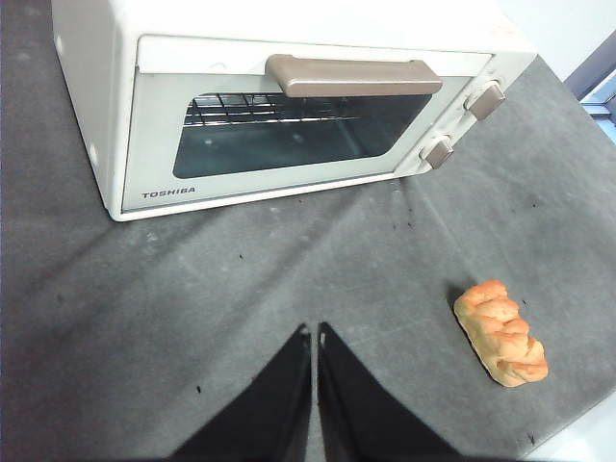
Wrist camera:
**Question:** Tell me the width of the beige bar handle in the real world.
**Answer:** 2.4cm

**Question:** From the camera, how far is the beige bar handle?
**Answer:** 27.7cm

